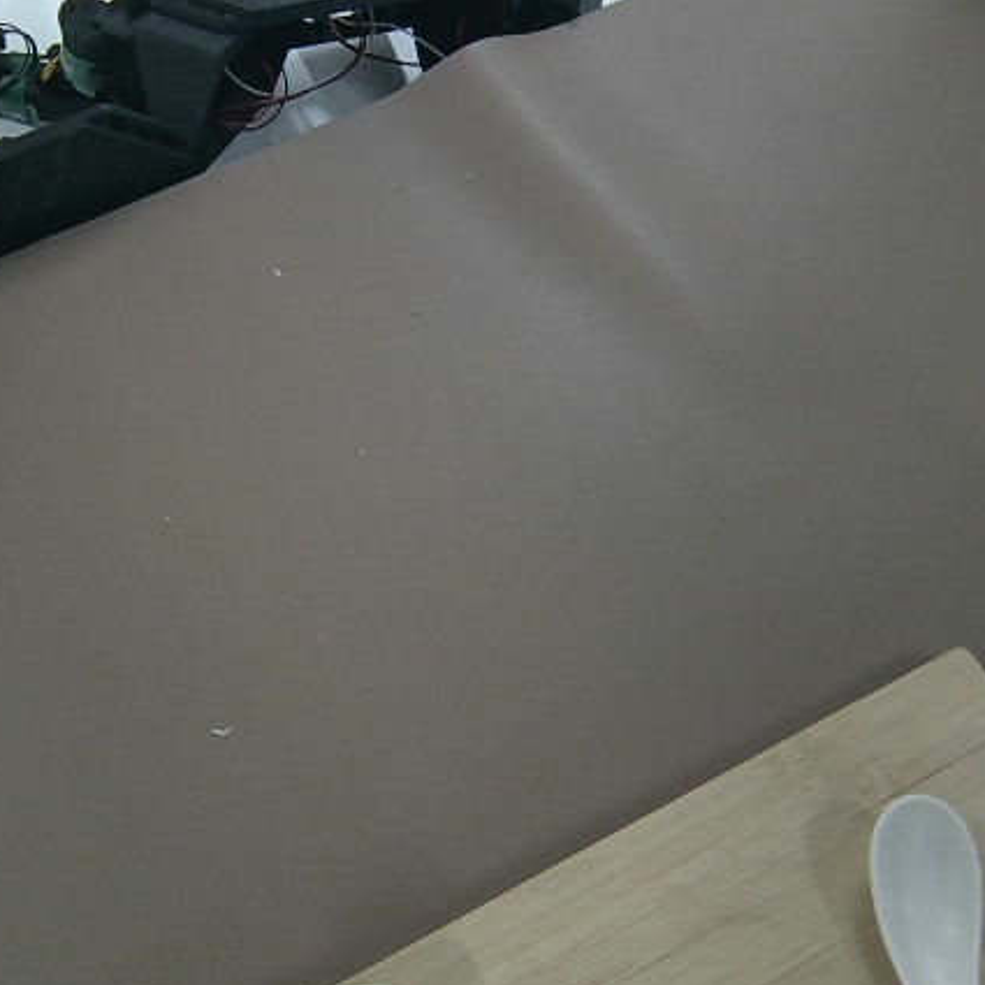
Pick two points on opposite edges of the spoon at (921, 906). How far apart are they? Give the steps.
Real size ≈ 3.6 cm
Edge pixels: (874, 906), (981, 906)
Apparent size = 981 - 874 = 107 px
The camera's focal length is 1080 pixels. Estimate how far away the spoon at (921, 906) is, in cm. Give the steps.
Distance = focal length × real size / apparent size = 1080 × 3.6 / 107 = 36.3 cm
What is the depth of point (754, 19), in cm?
59.5
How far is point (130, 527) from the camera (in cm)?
45.3
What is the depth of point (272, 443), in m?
0.471
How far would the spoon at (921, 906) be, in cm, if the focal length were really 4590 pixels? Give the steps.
Distance = focal length × real size / apparent size = 4590 × 3.6 / 107 = 154.4 cm
